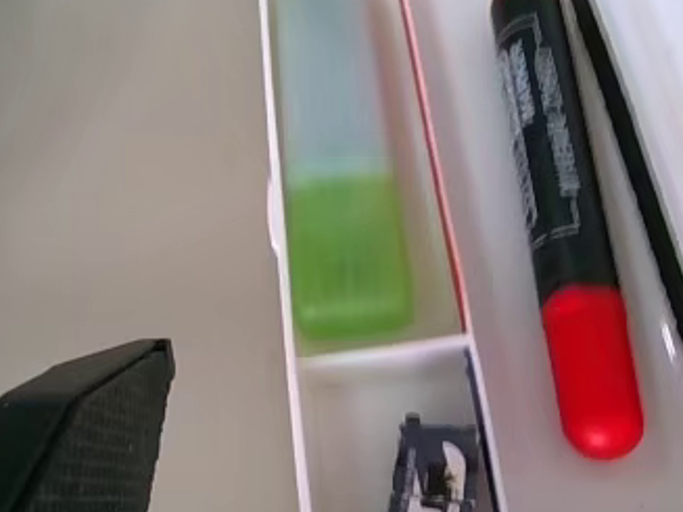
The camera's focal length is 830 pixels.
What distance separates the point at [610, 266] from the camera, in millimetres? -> About 182 mm
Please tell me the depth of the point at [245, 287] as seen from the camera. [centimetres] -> About 21.2 cm
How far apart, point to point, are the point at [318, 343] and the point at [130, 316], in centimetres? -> About 5.5 cm
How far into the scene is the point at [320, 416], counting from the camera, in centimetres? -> About 19.1 cm
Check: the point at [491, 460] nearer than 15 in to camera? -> Yes
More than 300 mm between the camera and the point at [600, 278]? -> No
